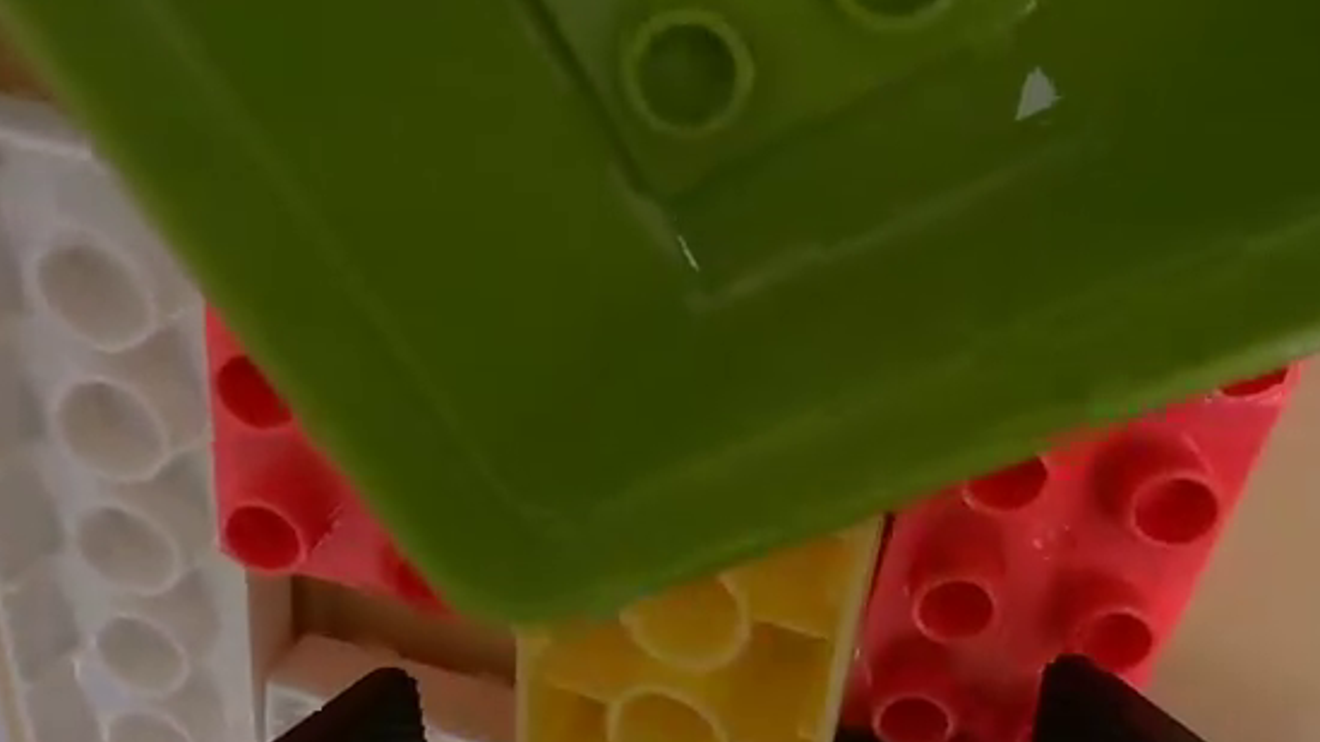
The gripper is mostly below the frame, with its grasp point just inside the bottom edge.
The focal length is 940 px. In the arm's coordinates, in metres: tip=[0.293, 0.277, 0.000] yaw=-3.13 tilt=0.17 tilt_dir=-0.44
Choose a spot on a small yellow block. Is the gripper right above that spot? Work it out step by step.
Small yellow block: pixel (670, 726)
Spot straight below the gripper: (731, 714)
Offset right in the image ~ -0.005 m
Offset up in the image ~ 0.001 m
Image right, in the arm's axes = (cos(yaw), sin(yaw)) = (cos(-3.13), sin(-3.13)) = (-1.000, -0.012)
Image up, in the arm's axes = (-sin(yaw), cos(yaw)) = (0.012, -1.000)
Move = offset right * image right + offset up * image up = -0.005 * (-1.000, -0.012) + 0.001 * (0.012, -1.000) = (0.005, -0.001) m
Goal = tip + move = (0.293, 0.277) + (0.005, -0.001) = (0.298, 0.276) m
Distance to move = sqrt(0.005**2 + (-0.001)**2) = 0.005 m
Lined up (within 0.02 m)? 0.005 < 0.02, so yes
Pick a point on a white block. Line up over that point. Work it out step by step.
White block: pixel (106, 435)
Spot straight below the gripper: (731, 714)
Offset right in the image ~ -0.074 m
Offset up in the image ~ 0.021 m
Image right, in the arm's axes = (cos(yaw), sin(yaw)) = (cos(-3.13), sin(-3.13)) = (-1.000, -0.012)
Image up, in the arm's axes = (-sin(yaw), cos(yaw)) = (0.012, -1.000)
Move = offset right * image right + offset up * image up = -0.074 * (-1.000, -0.012) + 0.021 * (0.012, -1.000) = (0.074, -0.020) m
Goal = tip + move = (0.293, 0.277) + (0.074, -0.020) = (0.367, 0.257) m
Distance to move = sqrt(0.074**2 + (-0.020)**2) = 0.077 m
Lined up before the move (within 0.02 m)? 0.077 >= 0.02, so no
